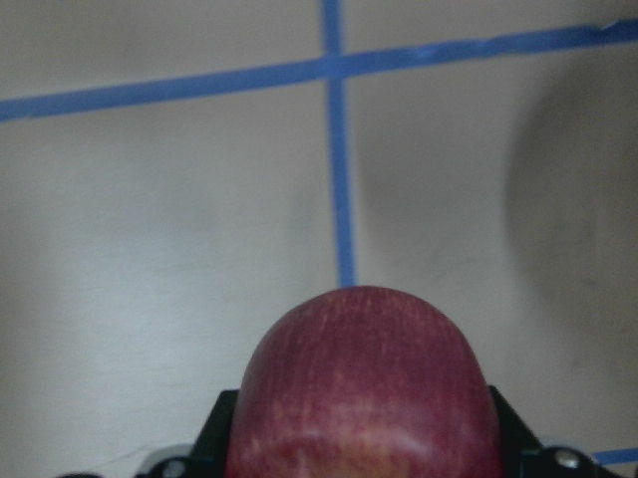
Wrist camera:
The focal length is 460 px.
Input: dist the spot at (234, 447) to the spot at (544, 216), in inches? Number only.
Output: 8.1
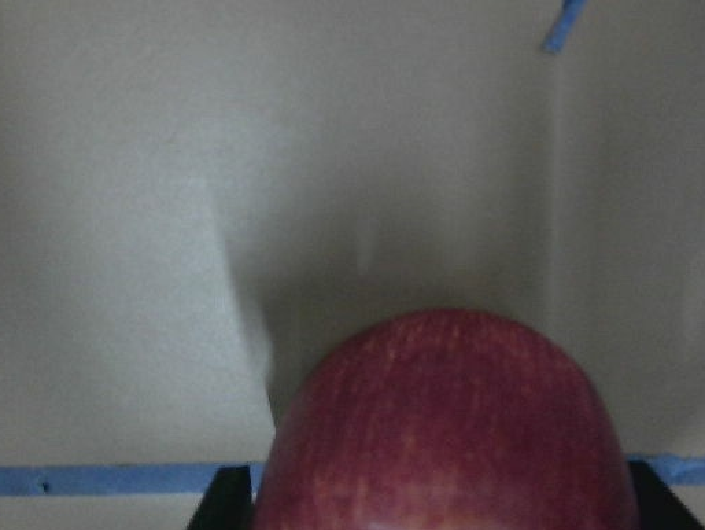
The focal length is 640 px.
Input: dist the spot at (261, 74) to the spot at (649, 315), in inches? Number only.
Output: 3.8
